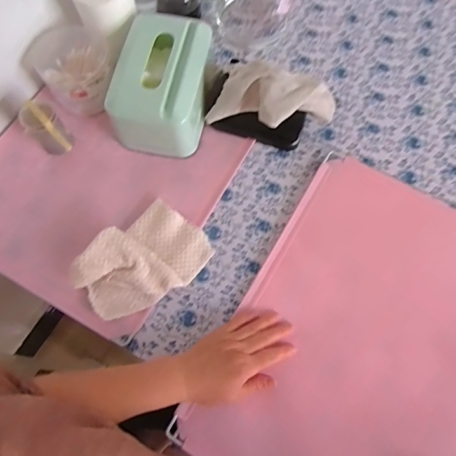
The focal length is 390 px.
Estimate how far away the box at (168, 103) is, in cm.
56.0
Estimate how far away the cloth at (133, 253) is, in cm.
50.5
